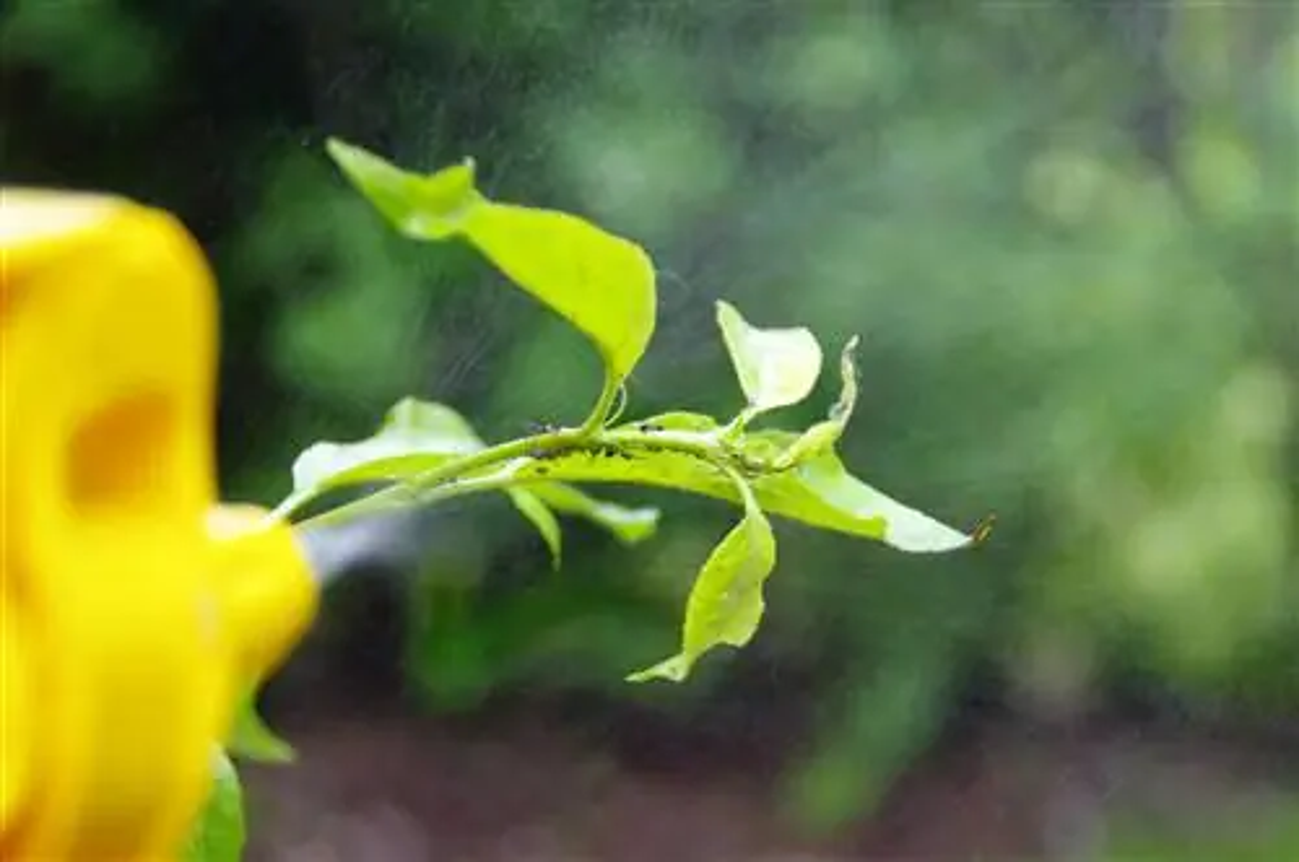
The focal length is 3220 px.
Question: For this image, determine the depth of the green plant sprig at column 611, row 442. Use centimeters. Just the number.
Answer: 51.1

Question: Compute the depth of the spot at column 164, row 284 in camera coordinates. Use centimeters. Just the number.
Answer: 37.3

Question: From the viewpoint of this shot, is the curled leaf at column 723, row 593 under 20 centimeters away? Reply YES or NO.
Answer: NO.

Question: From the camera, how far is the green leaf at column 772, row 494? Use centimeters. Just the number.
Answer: 52.4

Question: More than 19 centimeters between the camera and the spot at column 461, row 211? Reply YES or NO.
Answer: YES.

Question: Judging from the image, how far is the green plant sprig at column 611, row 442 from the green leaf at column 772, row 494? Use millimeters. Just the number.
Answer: 30

